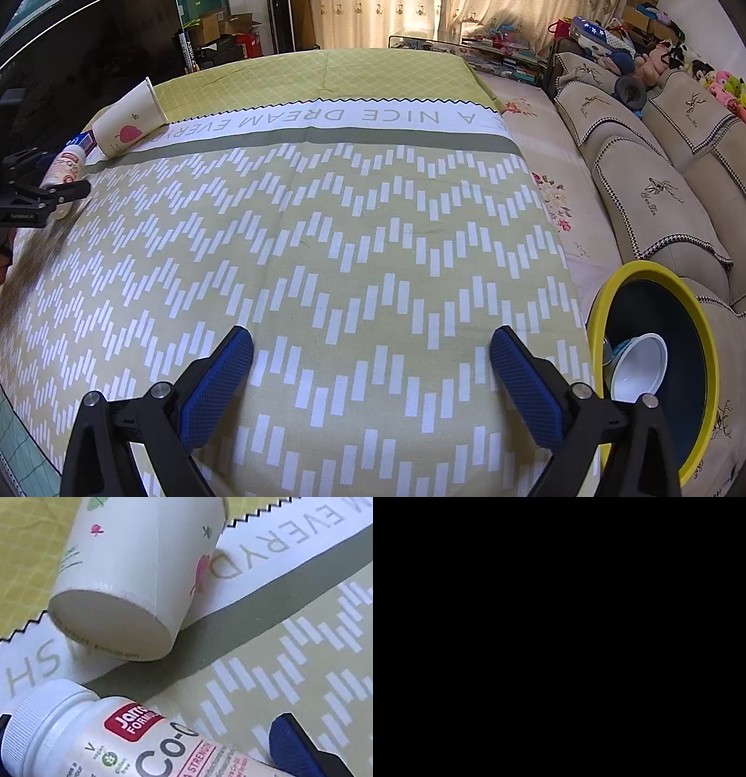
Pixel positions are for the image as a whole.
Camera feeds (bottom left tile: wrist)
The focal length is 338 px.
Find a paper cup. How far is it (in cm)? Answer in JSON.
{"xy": [140, 561], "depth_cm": 10.7}
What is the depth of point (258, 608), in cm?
14.5
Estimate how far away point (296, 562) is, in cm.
15.5
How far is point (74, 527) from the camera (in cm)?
11.9
